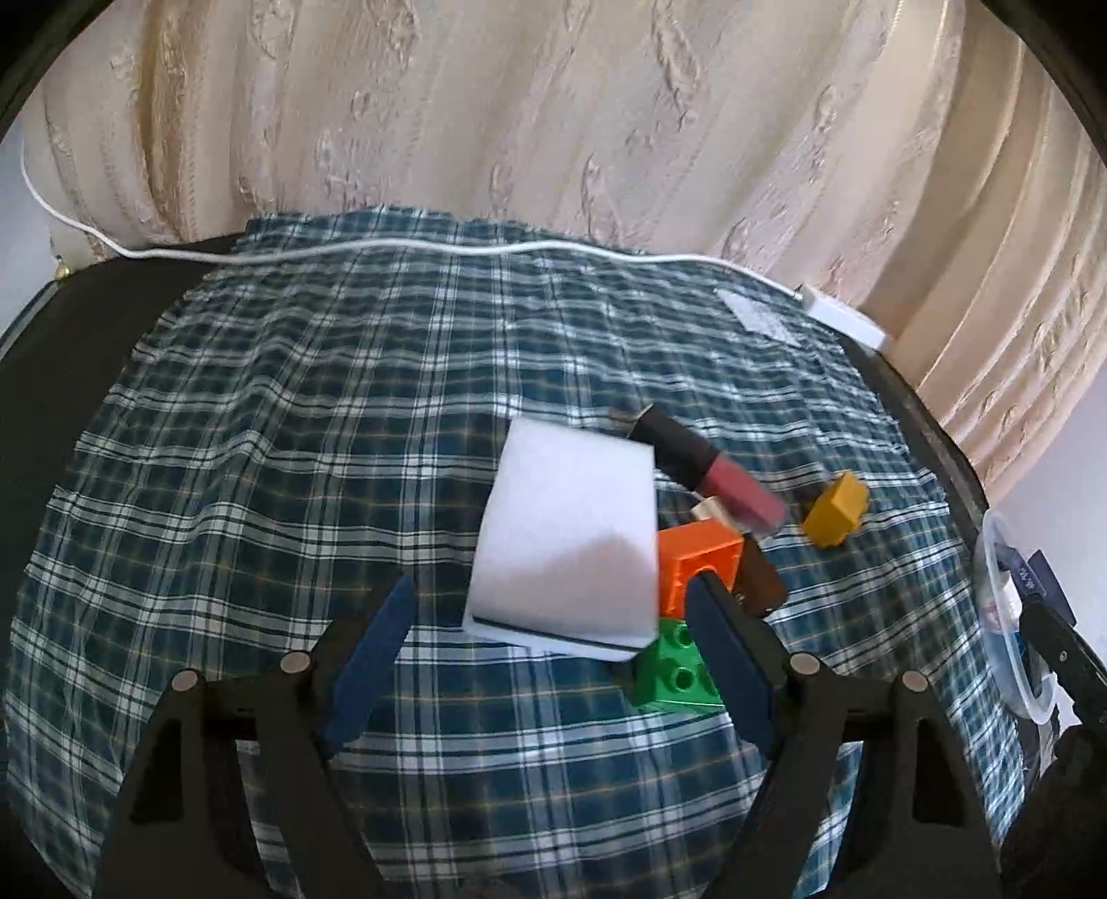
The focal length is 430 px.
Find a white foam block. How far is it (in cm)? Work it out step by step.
Pixel: (567, 547)
Edge pixels: (482, 524), (657, 558)
Span in pixels = sqrt((657 - 482)^2 + (558 - 524)^2) = 178 px
Real span ≈ 6.0 cm
Distance from the camera = focal length * real span / span in pixels = 430 * 6.0 / 178 = 14.5 cm
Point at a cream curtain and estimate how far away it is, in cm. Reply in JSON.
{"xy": [554, 125], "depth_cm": 28.6}
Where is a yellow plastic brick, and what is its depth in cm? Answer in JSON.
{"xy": [836, 507], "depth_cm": 17.9}
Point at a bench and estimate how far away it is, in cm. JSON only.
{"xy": [277, 449], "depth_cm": 16.1}
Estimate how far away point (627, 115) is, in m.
0.28
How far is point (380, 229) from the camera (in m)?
0.33
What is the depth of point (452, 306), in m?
0.26
